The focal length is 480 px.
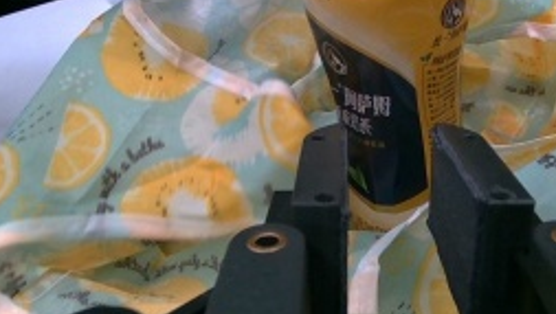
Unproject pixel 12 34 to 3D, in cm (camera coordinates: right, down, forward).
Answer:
(-27.1, -12.8, 52.8)

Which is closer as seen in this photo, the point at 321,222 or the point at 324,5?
the point at 321,222

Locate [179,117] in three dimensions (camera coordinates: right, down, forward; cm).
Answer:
(-3.7, -1.6, 19.2)

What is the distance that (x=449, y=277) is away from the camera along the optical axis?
8.5 centimetres

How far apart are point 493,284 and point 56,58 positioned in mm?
464

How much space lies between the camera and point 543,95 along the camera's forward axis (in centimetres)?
22.8

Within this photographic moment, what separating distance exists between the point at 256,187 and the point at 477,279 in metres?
0.112

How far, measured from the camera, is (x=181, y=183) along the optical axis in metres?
0.181

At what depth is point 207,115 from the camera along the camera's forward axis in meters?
0.192

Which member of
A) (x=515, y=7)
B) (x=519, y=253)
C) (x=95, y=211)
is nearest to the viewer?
(x=519, y=253)

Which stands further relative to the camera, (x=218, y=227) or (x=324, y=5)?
(x=218, y=227)

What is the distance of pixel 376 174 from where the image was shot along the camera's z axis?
0.602ft

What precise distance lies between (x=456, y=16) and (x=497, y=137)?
0.118 m

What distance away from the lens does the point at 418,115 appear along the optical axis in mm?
166

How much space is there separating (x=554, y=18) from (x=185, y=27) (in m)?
0.170

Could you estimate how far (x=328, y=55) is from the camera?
163 millimetres

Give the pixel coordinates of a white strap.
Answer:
[361, 288]

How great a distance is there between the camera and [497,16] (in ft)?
0.705
